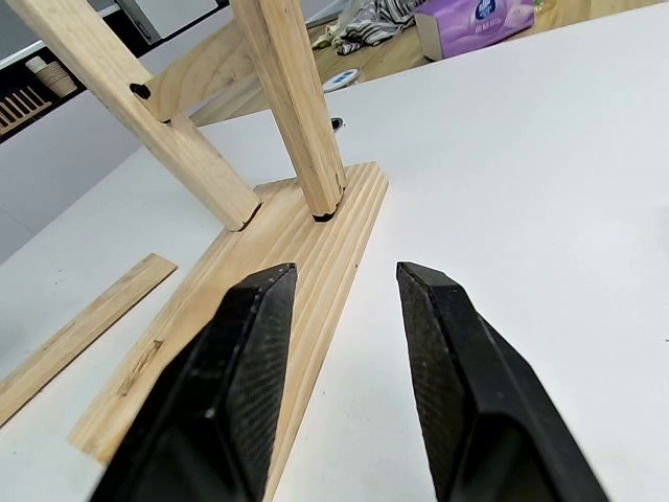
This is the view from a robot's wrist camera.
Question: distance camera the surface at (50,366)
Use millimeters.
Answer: 284

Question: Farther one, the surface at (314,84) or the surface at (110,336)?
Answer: surface at (110,336)

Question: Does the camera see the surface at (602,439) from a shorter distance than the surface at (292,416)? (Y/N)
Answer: Y

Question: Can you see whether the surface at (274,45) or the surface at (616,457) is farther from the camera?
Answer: surface at (274,45)

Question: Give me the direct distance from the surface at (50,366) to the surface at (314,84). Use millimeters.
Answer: 331

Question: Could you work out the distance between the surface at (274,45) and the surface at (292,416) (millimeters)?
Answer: 184

